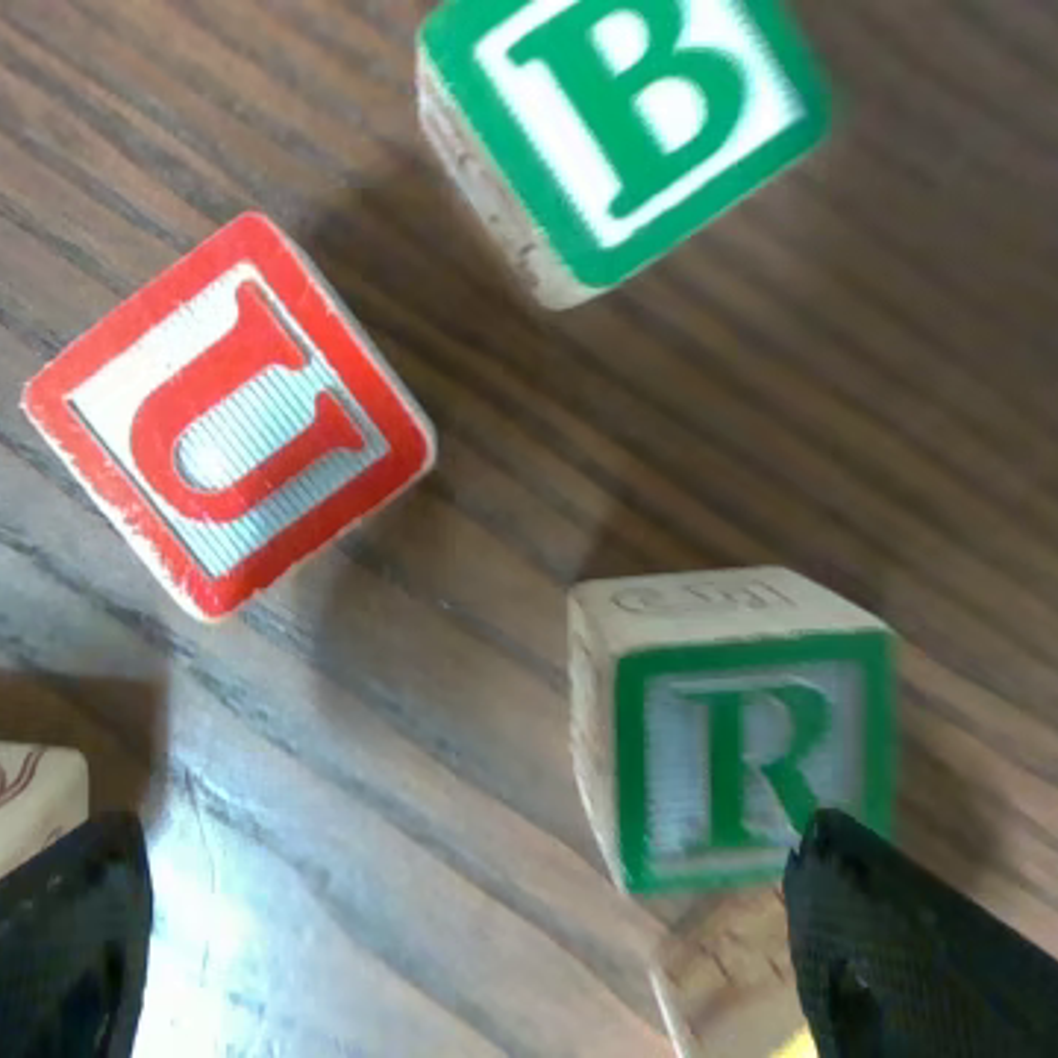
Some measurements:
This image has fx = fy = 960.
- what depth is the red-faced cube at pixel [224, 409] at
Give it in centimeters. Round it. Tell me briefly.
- The red-faced cube at pixel [224, 409] lies at roughly 9 centimeters from the camera.
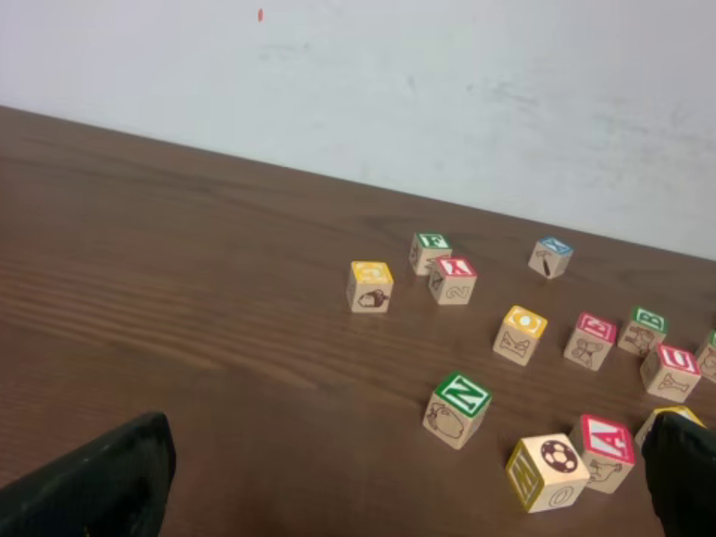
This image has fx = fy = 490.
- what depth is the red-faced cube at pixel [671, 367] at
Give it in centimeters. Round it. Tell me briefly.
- The red-faced cube at pixel [671, 367] lies at roughly 36 centimeters from the camera.
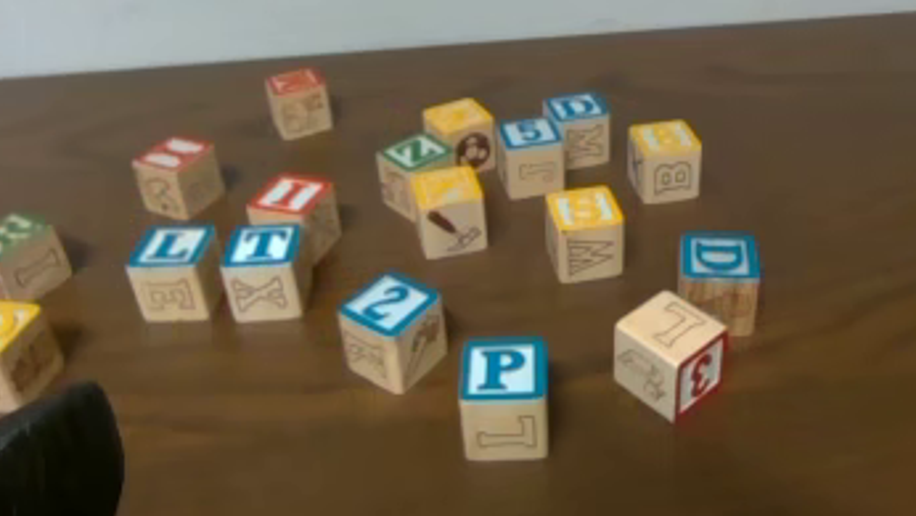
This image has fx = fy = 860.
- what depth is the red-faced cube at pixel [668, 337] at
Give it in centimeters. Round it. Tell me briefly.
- The red-faced cube at pixel [668, 337] lies at roughly 31 centimeters from the camera.
